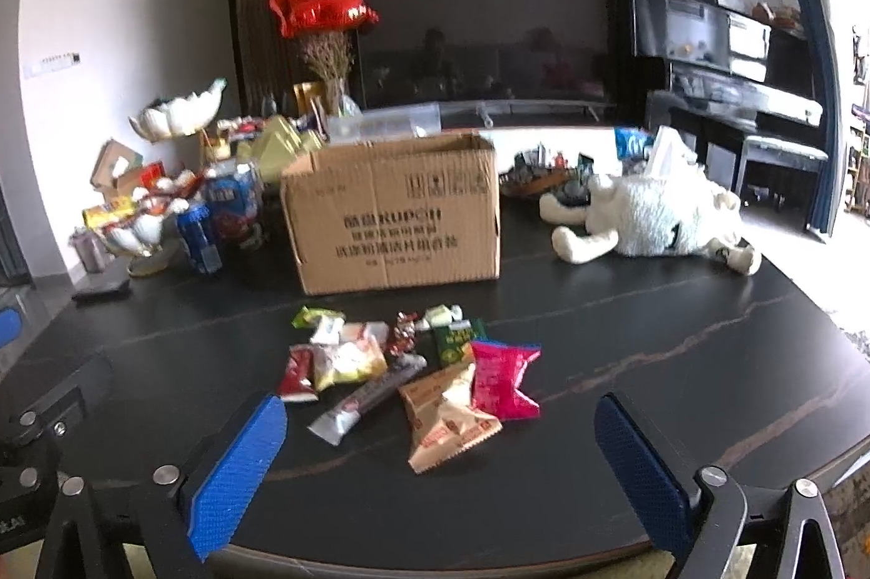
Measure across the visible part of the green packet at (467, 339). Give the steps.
Real size ≈ 4.7 cm
Opposite edges: (437, 347), (485, 335)
Size in the image = √((485 − 437)² + (347 − 335)²) = 49 px
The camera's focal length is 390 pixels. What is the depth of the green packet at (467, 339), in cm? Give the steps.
Depth = focal length × real size ÷ size in the image = 390 × 4.7 ÷ 49 = 37.4 cm
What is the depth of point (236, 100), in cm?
321.1
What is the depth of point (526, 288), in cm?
43.5
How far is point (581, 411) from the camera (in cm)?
28.2
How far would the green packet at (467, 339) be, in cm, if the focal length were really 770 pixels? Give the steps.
Depth = focal length × real size ÷ size in the image = 770 × 4.7 ÷ 49 = 73.9 cm
